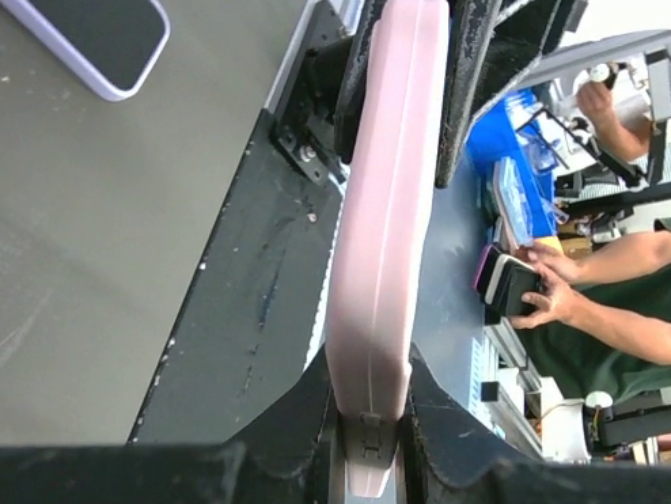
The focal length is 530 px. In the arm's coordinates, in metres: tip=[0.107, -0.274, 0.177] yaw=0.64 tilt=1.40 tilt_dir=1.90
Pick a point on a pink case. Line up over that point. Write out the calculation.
Pink case: at (390, 193)
Where the gripper would land: (40, 397)
Offset right in the picture ≈ -0.072 m (as if seen from straight overhead; perspective puts the point's pixel right of the landing spot)
Offset up in the picture ≈ 0.002 m
Picture right, in the arm's axes = (cos(yaw), sin(yaw)) = (cos(0.64), sin(0.64)) = (0.802, 0.597)
Picture up, in the arm's axes = (-sin(yaw), cos(yaw)) = (-0.597, 0.802)
Move = offset right × picture right + offset up × picture up = -0.072 × (0.802, 0.597) + 0.002 × (-0.597, 0.802) = (-0.059, -0.041) m
New position = tip + move = (0.107, -0.274) + (-0.059, -0.041) = (0.048, -0.315) m
Distance to move = √((-0.059)² + (-0.041)²) = 0.072 m
Lined up already (within 0.02 m)? 0.072 ≥ 0.02, so no
